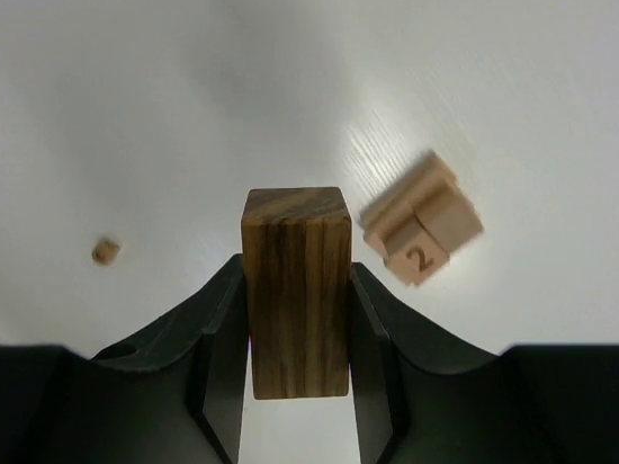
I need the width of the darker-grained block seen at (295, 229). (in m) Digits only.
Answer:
0.023
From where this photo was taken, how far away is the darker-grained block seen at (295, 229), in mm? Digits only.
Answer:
116
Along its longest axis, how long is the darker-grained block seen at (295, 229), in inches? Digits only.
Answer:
2.5
